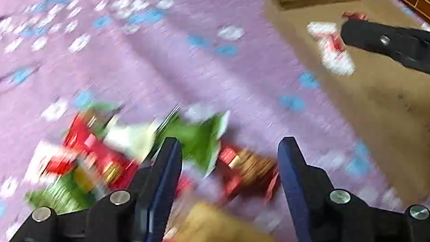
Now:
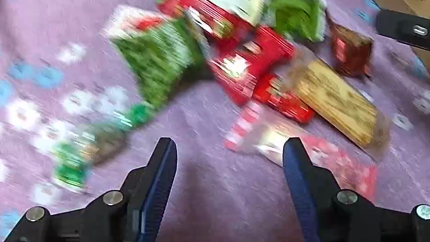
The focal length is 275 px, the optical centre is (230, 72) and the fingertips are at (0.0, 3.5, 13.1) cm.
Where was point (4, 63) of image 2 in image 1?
out of view
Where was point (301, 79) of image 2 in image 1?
[181, 228]
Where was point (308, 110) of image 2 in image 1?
out of view
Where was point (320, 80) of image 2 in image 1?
[202, 224]
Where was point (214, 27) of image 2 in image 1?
[103, 173]
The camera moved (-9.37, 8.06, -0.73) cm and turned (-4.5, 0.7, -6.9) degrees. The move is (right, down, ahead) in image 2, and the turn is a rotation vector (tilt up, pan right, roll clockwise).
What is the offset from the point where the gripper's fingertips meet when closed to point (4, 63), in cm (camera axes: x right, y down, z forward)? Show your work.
Match in image 1: out of view, so can't triangulate
Estimated depth ≈ 16.0 cm
Right of the camera ≈ -17.5 cm
Down from the camera ≈ -0.7 cm
From the fingertips = (right, down, depth) − fingertips = (-17.5, -0.7, 16.0) − (0.0, 3.5, 13.1) = (-17.5, -4.2, 2.9) cm
Would the fingertips close on that exact spot? no
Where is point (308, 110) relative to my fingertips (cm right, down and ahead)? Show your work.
Match in image 1: out of view, so can't triangulate
Estimated depth ≈ 17.4 cm
Right of the camera ≈ 5.2 cm
Down from the camera ≈ 2.5 cm
From the fingertips = (right, down, depth) − fingertips = (5.2, 2.5, 17.4) − (0.0, 3.5, 13.1) = (5.2, -1.0, 4.3) cm
Would the fingertips close on that exact spot? no
